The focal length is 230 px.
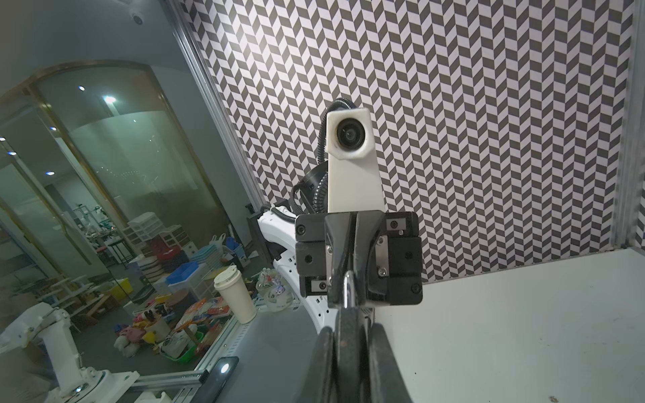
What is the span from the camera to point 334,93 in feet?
2.001

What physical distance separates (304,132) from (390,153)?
0.259 m

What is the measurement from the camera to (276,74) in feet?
2.008

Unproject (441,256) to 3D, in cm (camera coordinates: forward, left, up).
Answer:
(74.8, -31.3, -13.2)

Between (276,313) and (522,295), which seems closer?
(522,295)

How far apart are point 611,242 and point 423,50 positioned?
2.418 ft

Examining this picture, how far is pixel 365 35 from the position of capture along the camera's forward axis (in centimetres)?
55.3

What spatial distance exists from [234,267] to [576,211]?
1087 mm

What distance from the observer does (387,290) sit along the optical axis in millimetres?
165

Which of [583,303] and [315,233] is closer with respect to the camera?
[315,233]

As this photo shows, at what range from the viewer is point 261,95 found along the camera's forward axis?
63.8cm

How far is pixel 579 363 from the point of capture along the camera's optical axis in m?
0.415

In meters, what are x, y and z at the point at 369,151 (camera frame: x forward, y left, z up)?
(0.164, -0.017, 0.043)

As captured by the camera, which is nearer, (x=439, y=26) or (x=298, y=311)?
(x=439, y=26)

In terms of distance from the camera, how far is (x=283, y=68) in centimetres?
60.4

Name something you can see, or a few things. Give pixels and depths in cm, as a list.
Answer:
- lock (348, 359): 7.5 cm

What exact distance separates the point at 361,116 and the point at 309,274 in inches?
4.82

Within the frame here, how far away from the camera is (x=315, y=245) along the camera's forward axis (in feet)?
0.590
